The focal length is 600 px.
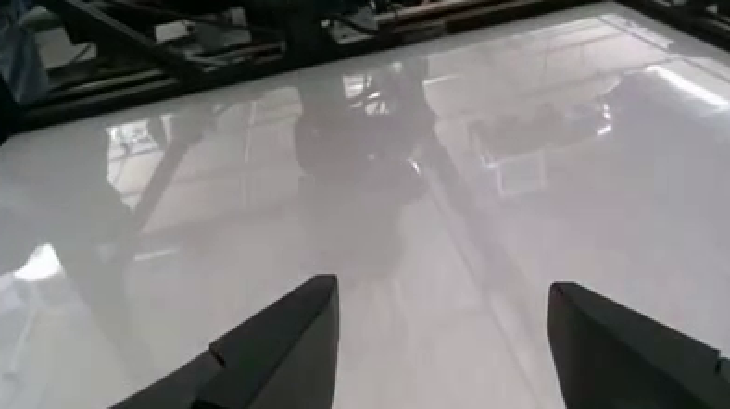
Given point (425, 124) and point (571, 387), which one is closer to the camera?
point (571, 387)

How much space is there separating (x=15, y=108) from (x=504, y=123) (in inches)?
23.74

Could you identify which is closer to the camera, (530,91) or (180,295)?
(180,295)

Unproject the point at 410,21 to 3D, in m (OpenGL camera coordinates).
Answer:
(0.056, 0.225, -0.731)

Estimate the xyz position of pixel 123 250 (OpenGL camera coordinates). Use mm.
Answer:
(-174, -33, -439)

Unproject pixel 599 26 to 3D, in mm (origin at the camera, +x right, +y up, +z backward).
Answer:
(253, 192, -633)

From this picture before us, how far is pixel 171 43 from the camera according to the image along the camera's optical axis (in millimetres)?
773

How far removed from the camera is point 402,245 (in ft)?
1.236

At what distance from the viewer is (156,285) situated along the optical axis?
1.287ft

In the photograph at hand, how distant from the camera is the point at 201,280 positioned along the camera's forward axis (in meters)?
0.388

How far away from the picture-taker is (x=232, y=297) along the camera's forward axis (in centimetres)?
36.6

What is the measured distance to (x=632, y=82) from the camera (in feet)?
1.650

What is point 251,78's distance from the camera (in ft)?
2.290

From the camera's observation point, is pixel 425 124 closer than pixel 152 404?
No

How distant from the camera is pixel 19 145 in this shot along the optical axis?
2.197ft

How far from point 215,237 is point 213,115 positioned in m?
0.235

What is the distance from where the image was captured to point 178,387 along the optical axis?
0.214ft

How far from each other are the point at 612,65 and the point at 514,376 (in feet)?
1.231

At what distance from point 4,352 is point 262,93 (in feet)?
1.233

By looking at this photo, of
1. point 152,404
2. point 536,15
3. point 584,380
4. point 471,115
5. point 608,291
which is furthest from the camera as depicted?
point 536,15

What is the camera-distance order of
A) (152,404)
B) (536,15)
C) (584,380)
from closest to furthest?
(152,404) < (584,380) < (536,15)

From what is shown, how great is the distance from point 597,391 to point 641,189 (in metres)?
0.324

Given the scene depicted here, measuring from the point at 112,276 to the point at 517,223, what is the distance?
0.273 metres
